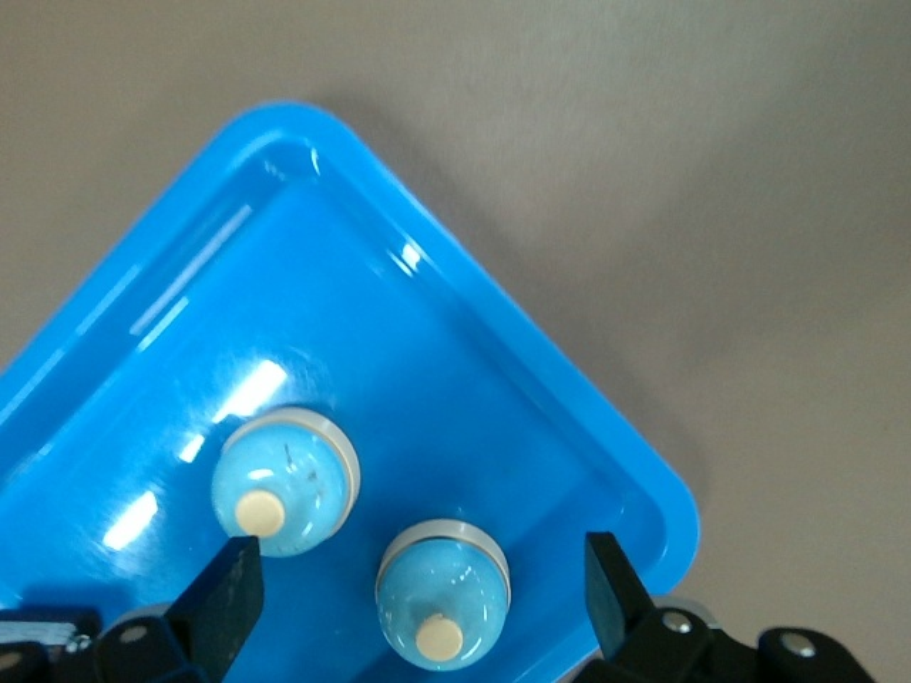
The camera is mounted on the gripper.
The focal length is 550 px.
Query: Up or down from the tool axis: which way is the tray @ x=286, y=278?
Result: Up.
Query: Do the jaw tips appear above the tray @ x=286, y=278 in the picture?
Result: No.
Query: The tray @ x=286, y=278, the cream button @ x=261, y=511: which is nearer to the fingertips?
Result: The cream button.
